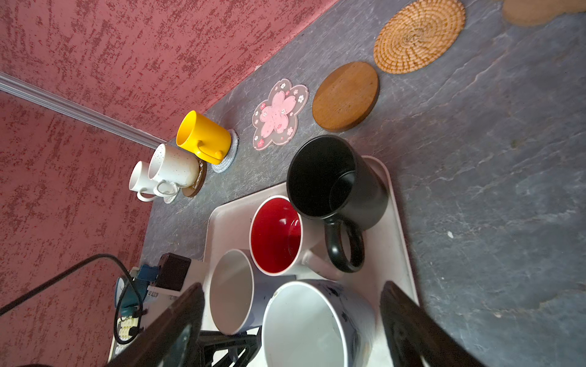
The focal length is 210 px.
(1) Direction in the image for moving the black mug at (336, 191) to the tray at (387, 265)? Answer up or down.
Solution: down
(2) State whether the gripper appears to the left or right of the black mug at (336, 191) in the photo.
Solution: left
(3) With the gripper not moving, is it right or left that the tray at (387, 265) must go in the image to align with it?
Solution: left
